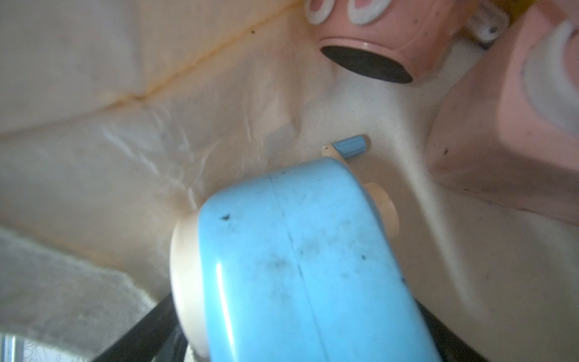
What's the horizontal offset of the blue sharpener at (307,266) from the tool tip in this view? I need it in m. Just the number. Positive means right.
0.006
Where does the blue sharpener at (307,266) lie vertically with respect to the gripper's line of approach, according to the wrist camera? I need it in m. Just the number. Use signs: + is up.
0.042
